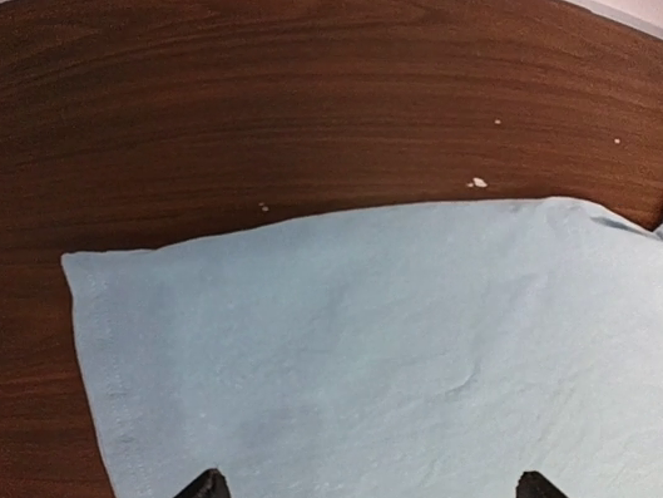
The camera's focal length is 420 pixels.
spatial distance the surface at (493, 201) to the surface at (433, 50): 4 inches.
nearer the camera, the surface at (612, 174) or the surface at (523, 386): The surface at (523, 386).
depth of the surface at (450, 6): 11 inches.
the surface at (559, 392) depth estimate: 9 inches.
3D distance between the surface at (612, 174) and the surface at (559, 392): 6 inches.
